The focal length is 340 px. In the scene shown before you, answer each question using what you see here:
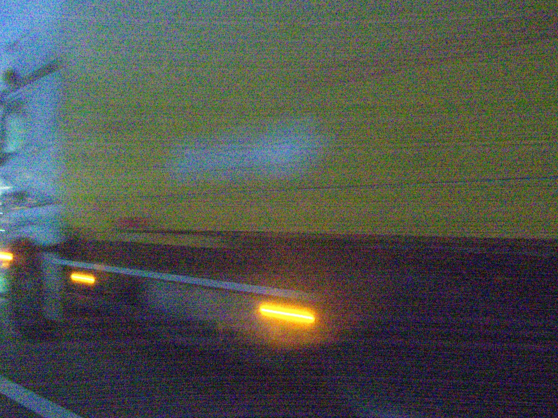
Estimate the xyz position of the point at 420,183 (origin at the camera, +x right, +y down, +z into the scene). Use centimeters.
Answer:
(79, -14, 193)

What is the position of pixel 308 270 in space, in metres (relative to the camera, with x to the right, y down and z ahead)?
(0.27, 0.54, 3.15)

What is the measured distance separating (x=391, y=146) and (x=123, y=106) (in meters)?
2.56

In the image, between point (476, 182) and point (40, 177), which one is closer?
point (476, 182)

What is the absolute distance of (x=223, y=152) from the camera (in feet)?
8.65

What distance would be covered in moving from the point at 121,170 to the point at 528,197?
3.16 metres

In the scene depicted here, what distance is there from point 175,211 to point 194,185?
0.30 metres

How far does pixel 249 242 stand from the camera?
8.23 ft

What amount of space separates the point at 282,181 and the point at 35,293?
4.06m

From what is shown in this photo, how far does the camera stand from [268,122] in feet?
7.93

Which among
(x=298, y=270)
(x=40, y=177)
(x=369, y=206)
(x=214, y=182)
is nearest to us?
(x=369, y=206)

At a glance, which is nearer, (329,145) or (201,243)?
(329,145)

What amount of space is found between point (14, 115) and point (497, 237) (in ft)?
15.9

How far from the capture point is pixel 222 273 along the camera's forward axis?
3.48 m

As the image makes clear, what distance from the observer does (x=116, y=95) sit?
3.36 meters

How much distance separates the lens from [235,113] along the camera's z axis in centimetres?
257

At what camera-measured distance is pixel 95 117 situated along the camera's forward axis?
3.56m

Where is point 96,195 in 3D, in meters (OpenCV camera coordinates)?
(-1.87, -0.13, 3.46)

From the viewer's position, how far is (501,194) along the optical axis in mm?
1736

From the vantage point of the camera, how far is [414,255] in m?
2.40

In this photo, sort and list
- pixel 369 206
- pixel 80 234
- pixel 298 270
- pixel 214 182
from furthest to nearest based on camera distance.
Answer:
pixel 80 234, pixel 298 270, pixel 214 182, pixel 369 206

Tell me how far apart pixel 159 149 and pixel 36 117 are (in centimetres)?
251

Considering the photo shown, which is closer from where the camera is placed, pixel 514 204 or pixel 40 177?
pixel 514 204
